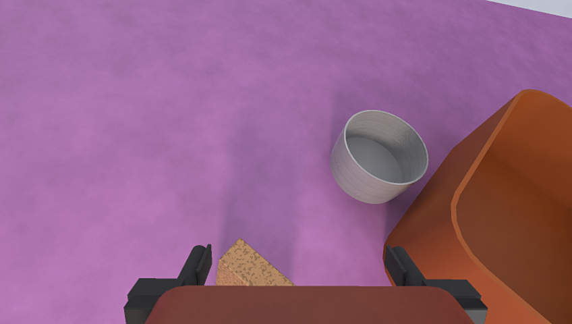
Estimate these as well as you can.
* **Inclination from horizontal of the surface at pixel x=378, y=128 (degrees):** 87
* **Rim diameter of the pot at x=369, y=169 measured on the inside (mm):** 121
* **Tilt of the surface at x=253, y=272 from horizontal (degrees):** 0
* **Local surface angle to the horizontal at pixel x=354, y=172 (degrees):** 89
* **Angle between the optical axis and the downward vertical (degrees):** 34
